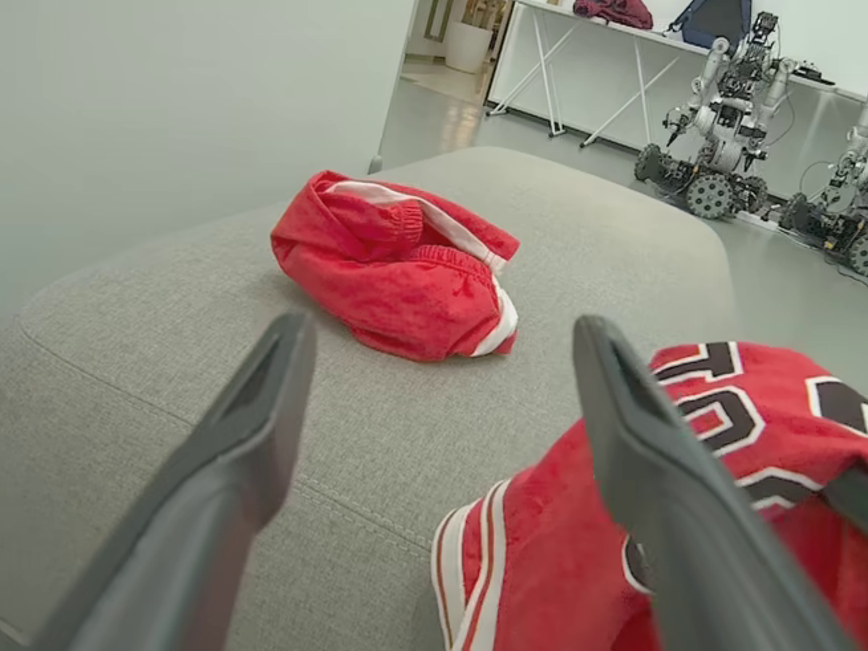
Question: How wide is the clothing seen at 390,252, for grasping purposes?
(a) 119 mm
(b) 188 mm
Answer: a

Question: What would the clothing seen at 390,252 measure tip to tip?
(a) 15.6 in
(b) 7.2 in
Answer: b

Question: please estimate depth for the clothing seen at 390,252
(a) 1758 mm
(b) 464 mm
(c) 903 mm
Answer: b

